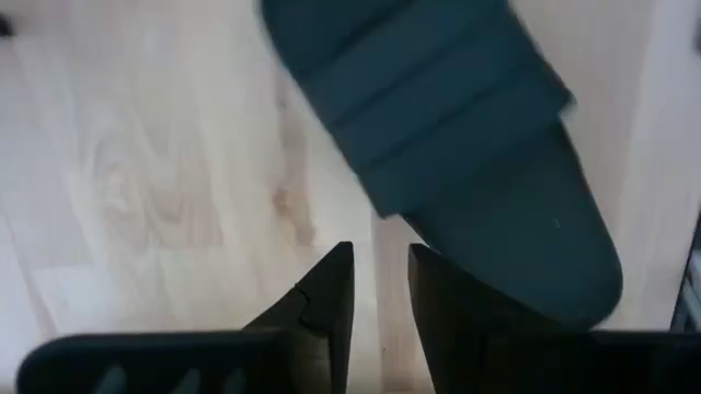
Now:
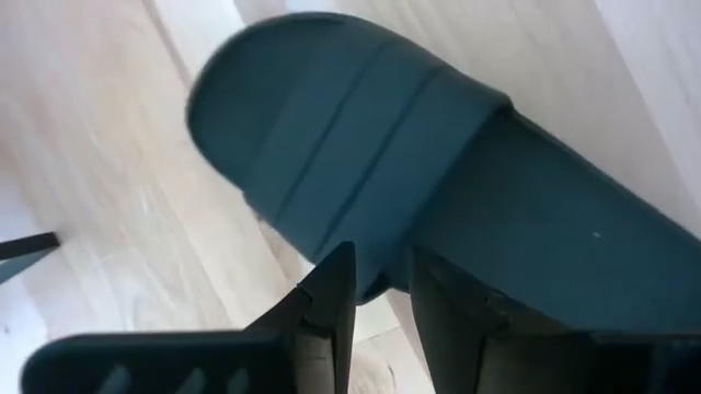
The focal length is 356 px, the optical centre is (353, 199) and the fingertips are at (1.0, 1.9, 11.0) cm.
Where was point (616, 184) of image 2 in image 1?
[587, 189]
